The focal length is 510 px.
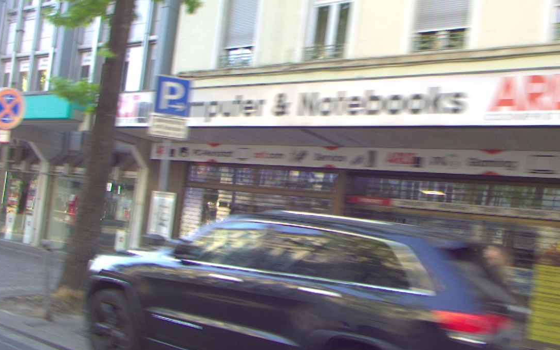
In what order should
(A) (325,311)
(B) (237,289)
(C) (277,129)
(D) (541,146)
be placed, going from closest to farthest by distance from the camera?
(A) (325,311), (B) (237,289), (D) (541,146), (C) (277,129)

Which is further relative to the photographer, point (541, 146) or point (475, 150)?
point (475, 150)

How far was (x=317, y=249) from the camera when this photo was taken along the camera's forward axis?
4.15 metres

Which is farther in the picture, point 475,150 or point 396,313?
point 475,150

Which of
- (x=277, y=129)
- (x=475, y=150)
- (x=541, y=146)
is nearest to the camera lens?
(x=541, y=146)

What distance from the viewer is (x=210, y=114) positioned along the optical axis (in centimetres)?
1009

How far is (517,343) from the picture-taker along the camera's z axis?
379 cm

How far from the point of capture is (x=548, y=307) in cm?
780

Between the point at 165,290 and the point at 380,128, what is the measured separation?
456cm

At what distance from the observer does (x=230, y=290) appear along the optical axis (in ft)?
14.4

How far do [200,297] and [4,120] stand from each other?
5224 mm

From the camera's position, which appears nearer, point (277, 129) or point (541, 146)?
point (541, 146)

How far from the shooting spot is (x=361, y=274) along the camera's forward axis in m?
4.03

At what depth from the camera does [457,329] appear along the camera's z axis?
3305mm

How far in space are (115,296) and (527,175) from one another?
654cm

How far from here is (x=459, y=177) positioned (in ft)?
29.2

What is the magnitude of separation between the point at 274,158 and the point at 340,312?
25.2 ft

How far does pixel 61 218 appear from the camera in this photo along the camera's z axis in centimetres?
1715

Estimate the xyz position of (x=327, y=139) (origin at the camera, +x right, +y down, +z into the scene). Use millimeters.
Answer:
(909, -636, 9721)

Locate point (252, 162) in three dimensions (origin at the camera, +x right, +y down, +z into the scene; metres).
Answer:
(-0.61, -0.27, 11.67)

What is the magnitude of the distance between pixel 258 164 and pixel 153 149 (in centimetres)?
368

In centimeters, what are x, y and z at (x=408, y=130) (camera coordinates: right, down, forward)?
(205, -68, 801)

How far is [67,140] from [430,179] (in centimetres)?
1231
